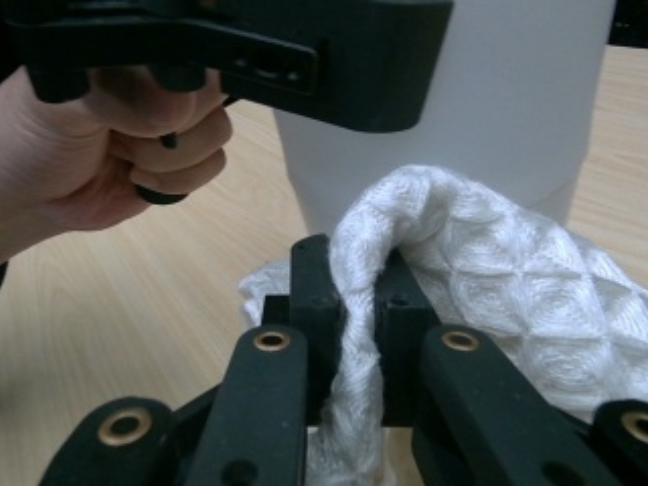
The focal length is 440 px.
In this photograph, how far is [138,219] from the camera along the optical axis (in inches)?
14.89

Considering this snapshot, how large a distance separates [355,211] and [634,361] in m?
0.065

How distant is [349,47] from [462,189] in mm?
42

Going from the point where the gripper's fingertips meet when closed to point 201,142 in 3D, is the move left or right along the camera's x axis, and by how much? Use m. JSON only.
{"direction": "left", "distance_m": 0.044}

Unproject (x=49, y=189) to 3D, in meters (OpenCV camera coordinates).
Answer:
(-0.096, -0.019, 0.148)

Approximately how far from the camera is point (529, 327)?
100 mm

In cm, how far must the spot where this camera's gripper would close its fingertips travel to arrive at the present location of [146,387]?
18.4

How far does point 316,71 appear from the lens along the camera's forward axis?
73mm

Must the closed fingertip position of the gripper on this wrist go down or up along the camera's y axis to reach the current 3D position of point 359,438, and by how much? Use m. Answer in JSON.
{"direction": "down", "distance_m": 0.025}

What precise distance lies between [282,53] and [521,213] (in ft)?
0.210

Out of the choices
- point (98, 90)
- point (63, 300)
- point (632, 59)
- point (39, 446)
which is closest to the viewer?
point (98, 90)

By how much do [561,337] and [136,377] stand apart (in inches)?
9.12

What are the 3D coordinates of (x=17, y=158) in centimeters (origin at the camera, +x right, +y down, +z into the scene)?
(-10.0, -2.7, 13.7)

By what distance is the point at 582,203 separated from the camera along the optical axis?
287 millimetres

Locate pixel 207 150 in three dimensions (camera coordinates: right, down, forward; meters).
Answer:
(-0.041, -0.032, 0.151)

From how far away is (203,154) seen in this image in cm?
15.2

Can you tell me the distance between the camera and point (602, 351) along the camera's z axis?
0.093 meters

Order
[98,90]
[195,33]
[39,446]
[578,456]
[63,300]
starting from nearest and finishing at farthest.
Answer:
[578,456], [195,33], [98,90], [39,446], [63,300]

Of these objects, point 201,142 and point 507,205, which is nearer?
point 507,205

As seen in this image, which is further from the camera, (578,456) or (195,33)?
(195,33)

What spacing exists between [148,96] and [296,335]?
6.7cm

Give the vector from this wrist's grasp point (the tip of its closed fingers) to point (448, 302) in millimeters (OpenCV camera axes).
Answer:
(29, 7, 3)

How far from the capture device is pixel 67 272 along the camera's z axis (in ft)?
1.120

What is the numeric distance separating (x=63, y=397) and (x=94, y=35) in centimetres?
24.8

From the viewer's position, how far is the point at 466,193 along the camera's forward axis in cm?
9.8

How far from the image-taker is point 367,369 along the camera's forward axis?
0.256 ft

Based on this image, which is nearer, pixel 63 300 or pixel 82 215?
pixel 82 215
